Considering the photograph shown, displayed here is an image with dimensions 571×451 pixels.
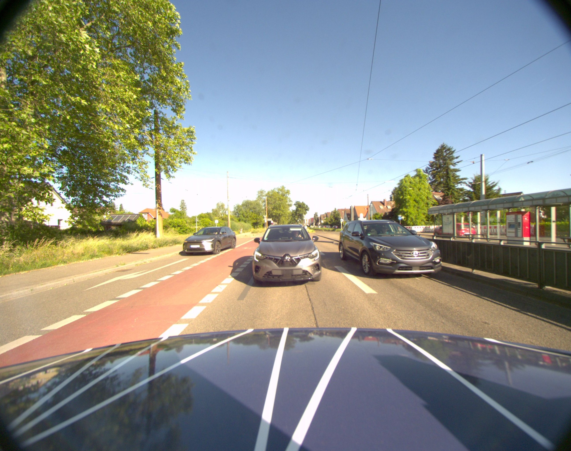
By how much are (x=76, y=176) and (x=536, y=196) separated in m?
27.3

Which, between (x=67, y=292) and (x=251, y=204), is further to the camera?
(x=251, y=204)

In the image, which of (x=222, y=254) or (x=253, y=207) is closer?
(x=222, y=254)

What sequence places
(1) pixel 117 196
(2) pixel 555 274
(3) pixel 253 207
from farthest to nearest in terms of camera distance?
(3) pixel 253 207
(1) pixel 117 196
(2) pixel 555 274

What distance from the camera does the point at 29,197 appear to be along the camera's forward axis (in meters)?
7.78

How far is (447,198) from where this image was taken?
40.5m

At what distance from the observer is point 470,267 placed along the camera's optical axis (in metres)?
5.48

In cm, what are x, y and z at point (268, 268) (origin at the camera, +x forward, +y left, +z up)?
(465, 43, -95)

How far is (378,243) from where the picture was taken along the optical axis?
5.92m

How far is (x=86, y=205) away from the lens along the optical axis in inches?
578

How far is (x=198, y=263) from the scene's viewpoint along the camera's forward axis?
9.54m

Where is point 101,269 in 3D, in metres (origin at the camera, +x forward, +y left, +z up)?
(8.11, 7.51, -1.67)

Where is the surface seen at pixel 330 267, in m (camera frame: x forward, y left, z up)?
(7.61, -1.65, -1.53)

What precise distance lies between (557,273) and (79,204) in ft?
69.4

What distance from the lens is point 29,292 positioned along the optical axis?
212 inches

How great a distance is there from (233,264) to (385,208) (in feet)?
236

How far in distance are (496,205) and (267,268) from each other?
15.9m

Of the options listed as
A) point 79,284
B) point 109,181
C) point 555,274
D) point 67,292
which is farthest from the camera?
point 109,181

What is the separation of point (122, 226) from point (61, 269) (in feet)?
95.6

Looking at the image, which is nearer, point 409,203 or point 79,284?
point 79,284

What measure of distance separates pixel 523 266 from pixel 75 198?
72.7 ft

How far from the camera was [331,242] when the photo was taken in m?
18.1

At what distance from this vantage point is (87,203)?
42.7ft
